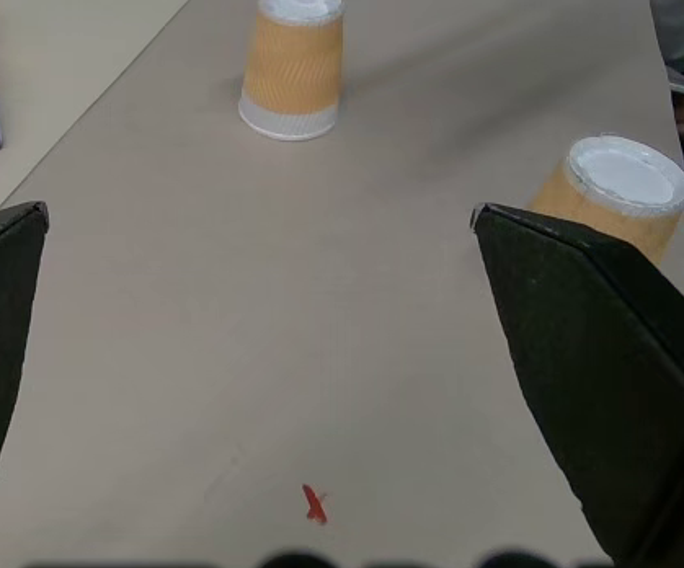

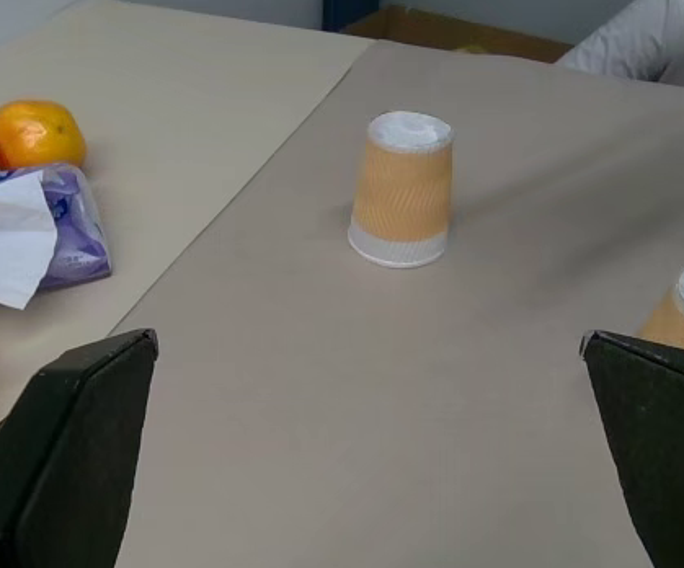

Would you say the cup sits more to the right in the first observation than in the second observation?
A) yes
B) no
B) no
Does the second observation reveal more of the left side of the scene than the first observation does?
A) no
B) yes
B) yes
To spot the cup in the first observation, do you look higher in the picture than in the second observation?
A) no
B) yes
B) yes
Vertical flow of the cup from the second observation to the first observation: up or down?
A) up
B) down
A) up
